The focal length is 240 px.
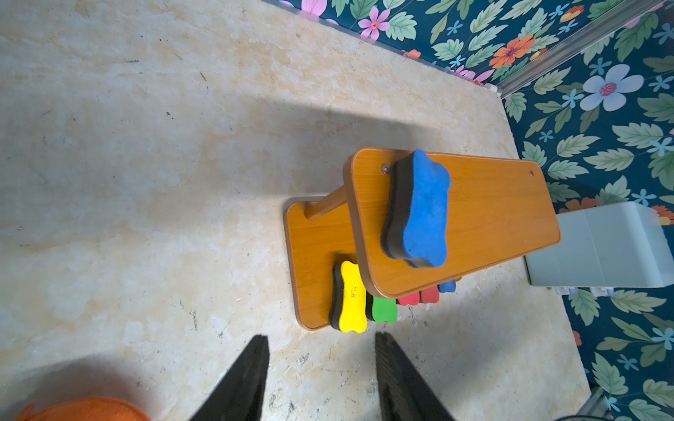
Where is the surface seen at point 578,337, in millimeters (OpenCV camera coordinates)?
(625, 290, 580)

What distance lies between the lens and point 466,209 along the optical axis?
207mm

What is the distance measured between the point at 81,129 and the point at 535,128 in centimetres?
90.8

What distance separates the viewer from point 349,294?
26.3cm

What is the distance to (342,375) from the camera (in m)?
0.271

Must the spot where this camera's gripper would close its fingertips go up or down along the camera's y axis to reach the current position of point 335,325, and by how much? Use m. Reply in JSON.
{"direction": "down", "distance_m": 0.065}

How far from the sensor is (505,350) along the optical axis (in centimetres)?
42.3

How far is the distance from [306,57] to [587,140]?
2.249ft

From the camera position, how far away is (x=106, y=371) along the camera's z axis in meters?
0.185

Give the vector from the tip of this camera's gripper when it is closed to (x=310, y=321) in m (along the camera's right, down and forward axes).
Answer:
(-0.018, 0.062, 0.164)

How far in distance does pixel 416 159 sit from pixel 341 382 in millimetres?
247

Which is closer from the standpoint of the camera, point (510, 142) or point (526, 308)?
point (526, 308)

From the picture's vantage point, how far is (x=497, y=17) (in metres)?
0.472

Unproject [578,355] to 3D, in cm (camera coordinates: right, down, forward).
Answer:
(58.5, 31.1, 54.3)

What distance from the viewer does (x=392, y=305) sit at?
289mm

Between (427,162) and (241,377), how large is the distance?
0.154 metres

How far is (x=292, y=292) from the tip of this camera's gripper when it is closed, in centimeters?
17.9

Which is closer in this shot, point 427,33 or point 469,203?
point 469,203

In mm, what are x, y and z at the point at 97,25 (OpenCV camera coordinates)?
(-233, -179, 239)

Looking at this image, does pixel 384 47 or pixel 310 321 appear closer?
pixel 310 321

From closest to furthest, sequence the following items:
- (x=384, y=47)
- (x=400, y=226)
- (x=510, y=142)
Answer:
(x=400, y=226)
(x=384, y=47)
(x=510, y=142)

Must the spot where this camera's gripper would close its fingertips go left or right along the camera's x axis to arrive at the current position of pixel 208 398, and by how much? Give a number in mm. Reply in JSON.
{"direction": "left", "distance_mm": 32}

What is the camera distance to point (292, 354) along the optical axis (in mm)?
252

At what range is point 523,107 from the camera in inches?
25.74

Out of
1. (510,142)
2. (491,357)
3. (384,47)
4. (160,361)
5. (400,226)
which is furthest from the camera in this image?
(510,142)

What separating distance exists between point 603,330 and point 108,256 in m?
0.927

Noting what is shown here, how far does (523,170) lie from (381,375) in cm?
30.2
